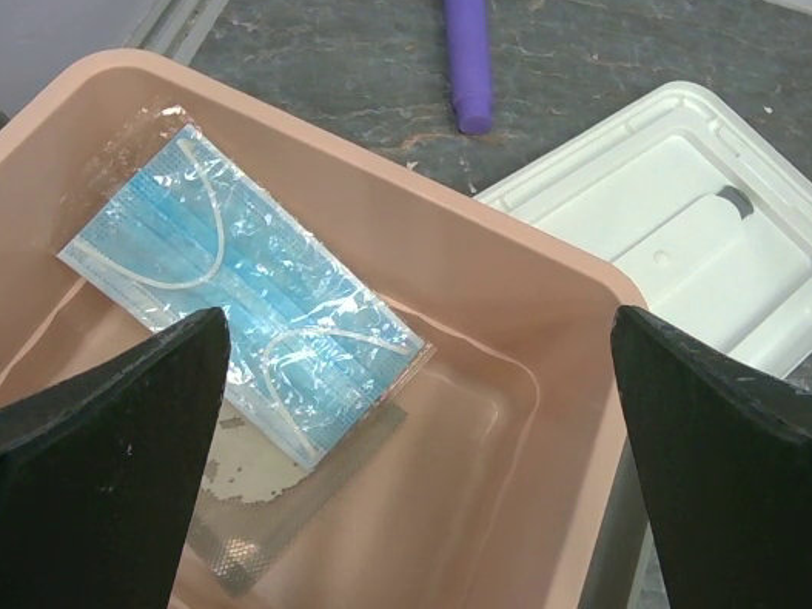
Quick check: is the pink bin at (381, 171) to the right of the end effector?
=> no
which direction does the pink bin at (381, 171) need to be dragged to reach the pale blue face mask at (244, 287), right or left?
=> left
To land on the pale blue face mask at (244, 287), should the pink bin at (381, 171) move up or down on screen?
=> down
